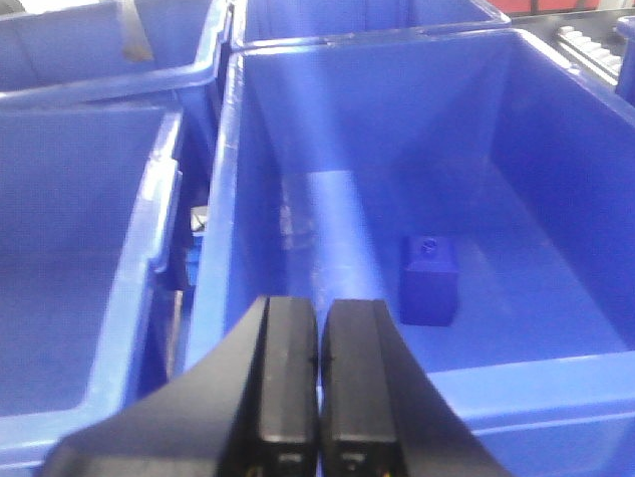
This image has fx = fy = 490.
- Please determine whether pixel (x=472, y=287) is closer to the camera than pixel (x=74, y=21).
A. No
B. Yes
- B.
- What distance is there between pixel (x=74, y=21) and pixel (x=21, y=281)?
A. 6.1 cm
B. 11.6 cm
C. 42.1 cm
D. 22.1 cm
- C.
- Let me know the depth of pixel (x=557, y=131).
A. 24.0 cm
B. 50.1 cm
- B.
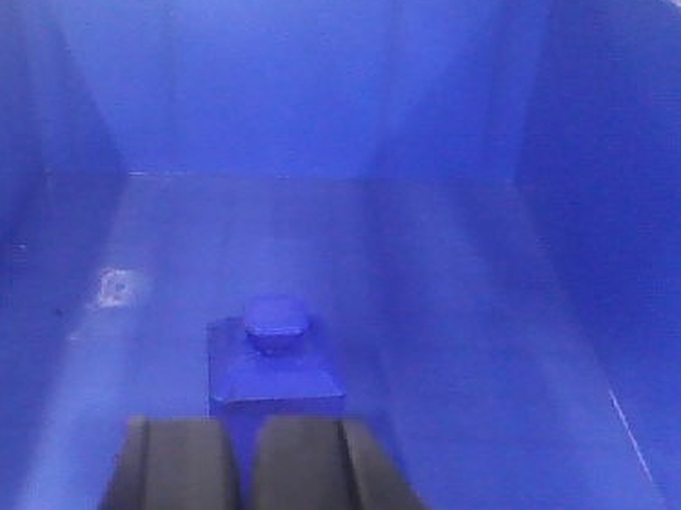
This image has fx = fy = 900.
- Please determine whether pixel (x=513, y=118) is closer to the camera than pixel (x=231, y=445).
A. Yes
B. No
- B.
- What distance is there between pixel (x=462, y=216) and pixel (x=68, y=244)?
A. 9.2 cm
B. 23.1 cm
C. 36.5 cm
D. 14.6 cm
- B.
- Let me know the depth of pixel (x=68, y=244).
A. 23.2 cm
B. 49.3 cm
- B.
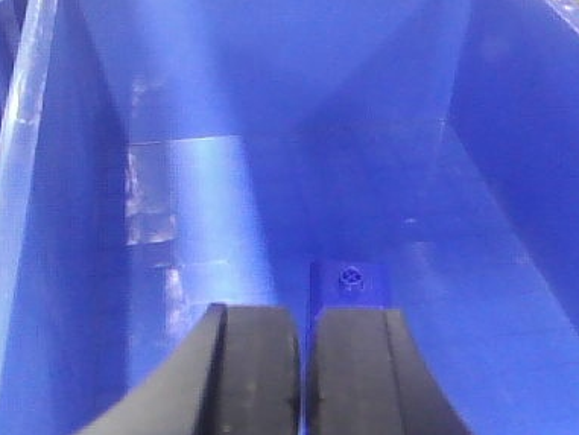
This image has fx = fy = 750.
- What distance is there between pixel (x=96, y=63) and pixel (x=230, y=67)?
A. 19.5 cm
B. 10.4 cm
C. 5.5 cm
D. 2.9 cm
- B.
- Let me know the depth of pixel (x=230, y=67).
A. 36.0 cm
B. 98.7 cm
C. 163.5 cm
D. 59.6 cm
- D.
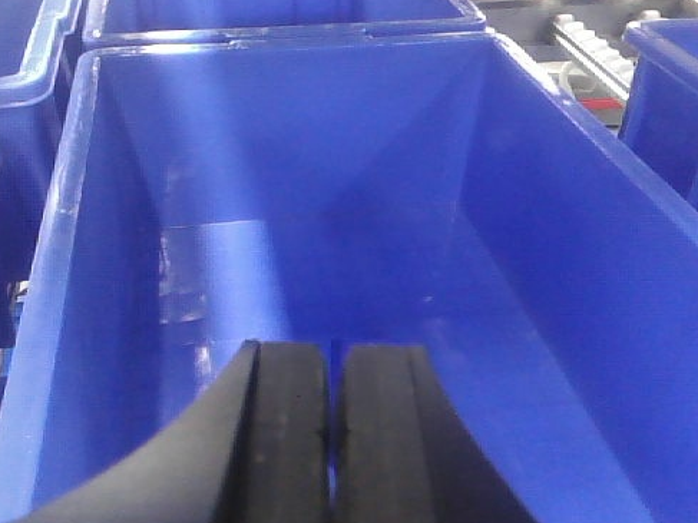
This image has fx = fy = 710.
- What distance is there between pixel (x=205, y=350) and pixel (x=9, y=68)?
A. 40.0 cm
B. 23.2 cm
- A.
- Let me know the depth of pixel (x=73, y=29).
A. 53.9 cm
B. 27.9 cm
C. 104.3 cm
- A.
